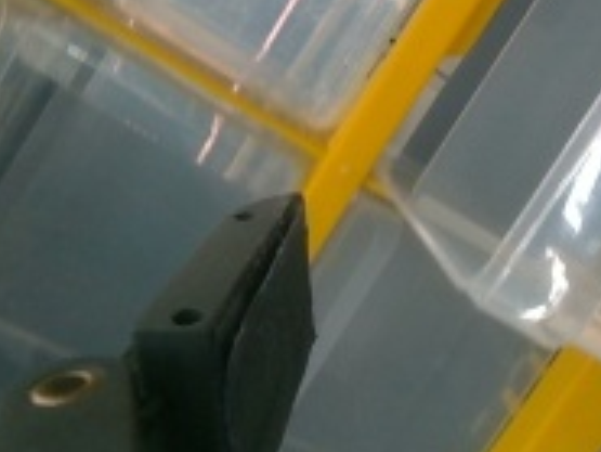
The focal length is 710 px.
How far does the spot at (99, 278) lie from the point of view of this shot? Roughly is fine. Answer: Its depth is about 8in.
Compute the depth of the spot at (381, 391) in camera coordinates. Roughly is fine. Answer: Approximately 8in.
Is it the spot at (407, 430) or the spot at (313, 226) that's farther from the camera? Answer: The spot at (407, 430) is the farther one.
